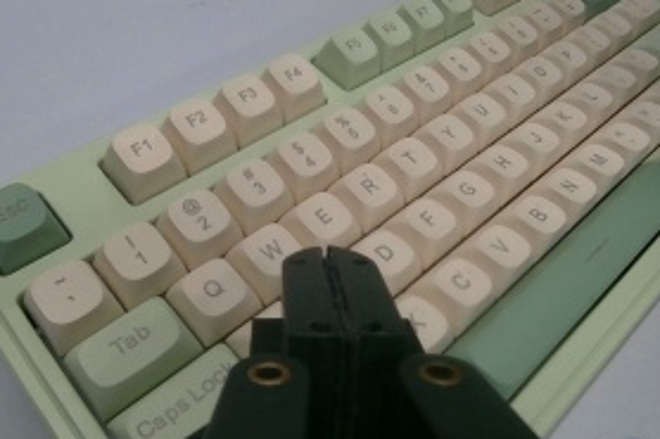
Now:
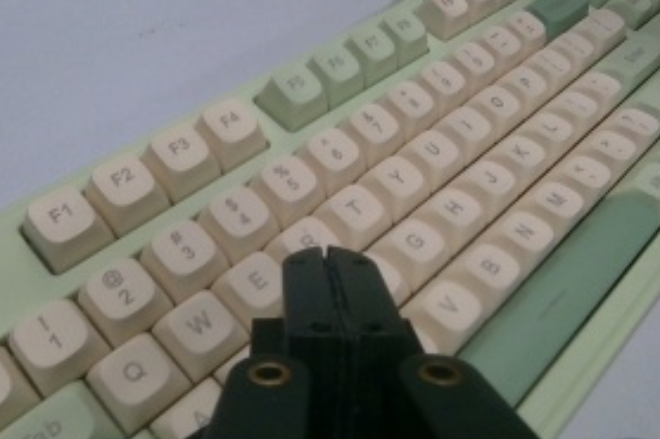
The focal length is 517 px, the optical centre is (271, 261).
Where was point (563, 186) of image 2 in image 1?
[605, 148]
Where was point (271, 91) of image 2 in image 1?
[329, 51]
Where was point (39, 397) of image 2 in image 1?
[123, 309]
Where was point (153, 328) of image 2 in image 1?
[227, 254]
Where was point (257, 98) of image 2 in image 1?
[314, 59]
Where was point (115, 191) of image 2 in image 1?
[190, 130]
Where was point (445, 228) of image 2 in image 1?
[495, 180]
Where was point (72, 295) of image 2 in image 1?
[153, 220]
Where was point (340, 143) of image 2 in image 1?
[396, 100]
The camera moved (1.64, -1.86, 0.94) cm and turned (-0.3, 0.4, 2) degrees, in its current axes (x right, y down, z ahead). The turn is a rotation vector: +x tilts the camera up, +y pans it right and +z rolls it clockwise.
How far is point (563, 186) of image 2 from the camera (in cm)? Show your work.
Match in image 1: (605, 148)
Lens distortion: small
With the camera's turn undone = (605, 148) rotated by (0.3, -0.4, -2) degrees = (596, 134)
Parallax in y = 134 − 186 = -52 px
Pixels from centre = 134 − 261 = -127 px
Depth = (focal length × move down − pixels from centre × move ahead) ÷ parallax = (517 × (-1.86) − (-127) × 0.94) ÷ (-52) = (-961.62 − (-119.38)) ÷ (-52) = -842.24 ÷ (-52) = 16.2 cm
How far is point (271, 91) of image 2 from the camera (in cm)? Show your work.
Match in image 1: (329, 51)
Lens distortion: small
With the camera's turn undone = (329, 51) rotated by (0.3, -0.4, -2) degrees = (318, 46)
Parallax in x = 318 − 271 = 47 px
Pixels from centre = 318 − 271 = 47 px
Depth = (focal length × move right − pixels from centre × move ahead) ÷ parallax = (517 × 1.64 − 47 × 0.94) ÷ 47 = (847.88 − 44.18) ÷ 47 = 803.7 ÷ 47 = 17.1 cm
